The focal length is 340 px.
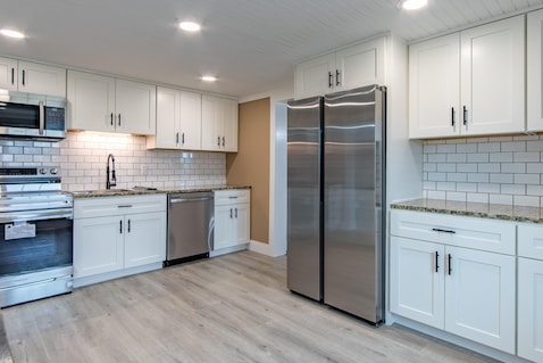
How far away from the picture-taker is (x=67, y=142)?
12.8 feet

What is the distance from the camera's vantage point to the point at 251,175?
4.99 m

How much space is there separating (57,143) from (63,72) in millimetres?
780

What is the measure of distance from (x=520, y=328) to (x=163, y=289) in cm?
294

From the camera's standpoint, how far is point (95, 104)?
3811 mm

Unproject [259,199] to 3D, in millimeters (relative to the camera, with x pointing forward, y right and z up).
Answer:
(4876, -159, -246)

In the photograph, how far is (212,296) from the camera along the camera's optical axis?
3.33 metres

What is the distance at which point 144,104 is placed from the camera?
418cm

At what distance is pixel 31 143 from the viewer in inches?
144

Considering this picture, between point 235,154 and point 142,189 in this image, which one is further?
point 235,154

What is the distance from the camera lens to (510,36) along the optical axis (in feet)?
7.49

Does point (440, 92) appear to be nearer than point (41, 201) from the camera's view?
Yes

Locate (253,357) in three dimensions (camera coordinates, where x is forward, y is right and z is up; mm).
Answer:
(2317, -109, -1137)

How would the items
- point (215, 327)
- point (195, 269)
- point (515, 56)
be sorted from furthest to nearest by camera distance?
point (195, 269), point (215, 327), point (515, 56)

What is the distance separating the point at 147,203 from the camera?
13.1 ft

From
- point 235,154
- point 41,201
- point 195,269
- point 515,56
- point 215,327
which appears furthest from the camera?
point 235,154

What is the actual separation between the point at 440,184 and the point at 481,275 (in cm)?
95

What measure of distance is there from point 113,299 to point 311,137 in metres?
2.34

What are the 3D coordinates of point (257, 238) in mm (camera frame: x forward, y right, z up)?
(4958, -192, -795)

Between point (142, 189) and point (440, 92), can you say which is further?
point (142, 189)

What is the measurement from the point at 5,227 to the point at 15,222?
77 millimetres

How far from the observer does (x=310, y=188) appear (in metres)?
3.12

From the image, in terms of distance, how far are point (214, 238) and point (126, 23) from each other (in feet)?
9.36
